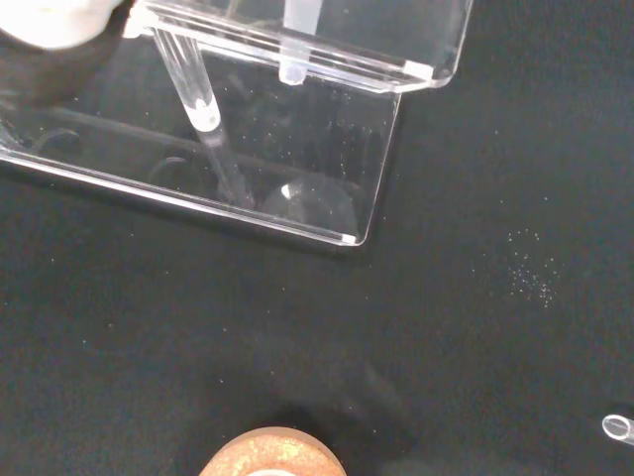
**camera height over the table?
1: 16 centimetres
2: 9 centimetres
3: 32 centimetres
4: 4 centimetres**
3

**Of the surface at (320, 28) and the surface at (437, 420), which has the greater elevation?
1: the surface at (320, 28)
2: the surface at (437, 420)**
1

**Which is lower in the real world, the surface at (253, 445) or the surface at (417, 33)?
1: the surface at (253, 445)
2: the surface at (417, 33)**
1

